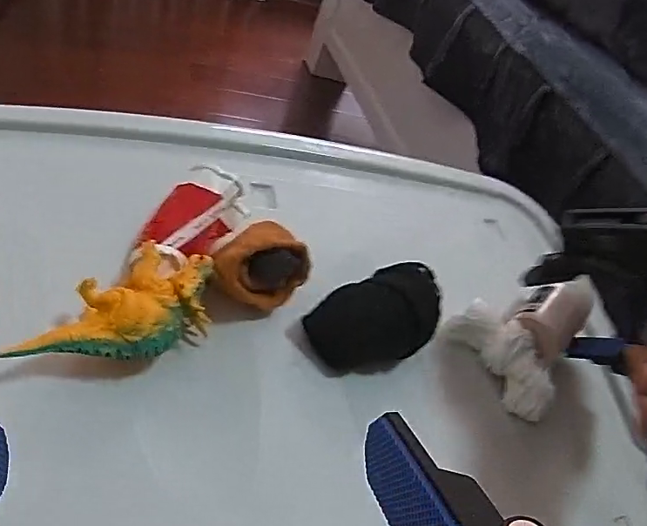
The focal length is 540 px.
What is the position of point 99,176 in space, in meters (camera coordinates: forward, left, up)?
(0.348, 0.154, 0.062)

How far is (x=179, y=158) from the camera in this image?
1.285ft

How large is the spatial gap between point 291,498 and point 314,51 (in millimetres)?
1404

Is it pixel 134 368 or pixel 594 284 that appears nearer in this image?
pixel 134 368

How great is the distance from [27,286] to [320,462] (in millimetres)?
189

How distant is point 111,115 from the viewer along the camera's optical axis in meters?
0.389

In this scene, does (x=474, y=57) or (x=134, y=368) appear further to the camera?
(x=474, y=57)

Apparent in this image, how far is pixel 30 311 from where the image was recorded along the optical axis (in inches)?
10.11

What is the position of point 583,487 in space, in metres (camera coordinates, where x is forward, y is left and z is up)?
(0.318, -0.190, -0.147)

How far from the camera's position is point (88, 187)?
0.336 m

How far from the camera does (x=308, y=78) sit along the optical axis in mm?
1479

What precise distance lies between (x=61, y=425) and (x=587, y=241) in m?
0.309

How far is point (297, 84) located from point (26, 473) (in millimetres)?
1370

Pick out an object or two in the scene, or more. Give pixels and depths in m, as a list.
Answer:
- toy dinosaur [133,319]: 0.242 m
- white plastic lid [97,505]: 0.204 m

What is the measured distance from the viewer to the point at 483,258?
449mm

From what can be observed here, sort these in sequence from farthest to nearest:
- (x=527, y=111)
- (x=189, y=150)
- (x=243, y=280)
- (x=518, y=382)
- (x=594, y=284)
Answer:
(x=527, y=111) > (x=594, y=284) > (x=189, y=150) > (x=518, y=382) > (x=243, y=280)

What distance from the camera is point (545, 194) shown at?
22.35 inches

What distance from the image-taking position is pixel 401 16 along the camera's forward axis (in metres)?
0.903
